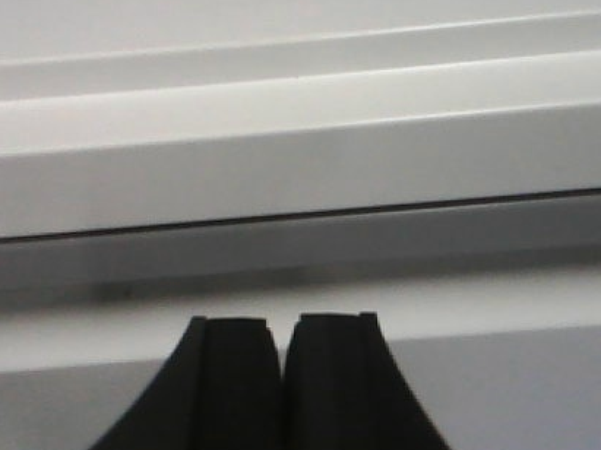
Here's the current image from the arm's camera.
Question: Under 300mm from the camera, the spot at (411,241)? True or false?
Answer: True.

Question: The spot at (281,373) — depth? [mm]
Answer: The depth is 98mm.

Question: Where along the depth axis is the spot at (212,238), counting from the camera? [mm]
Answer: The spot at (212,238) sits about 179mm away.

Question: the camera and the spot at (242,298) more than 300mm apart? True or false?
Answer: False.

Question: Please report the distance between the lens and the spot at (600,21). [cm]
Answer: I'd say 17.9cm.

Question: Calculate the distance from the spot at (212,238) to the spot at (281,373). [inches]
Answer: The distance is about 3.4in.

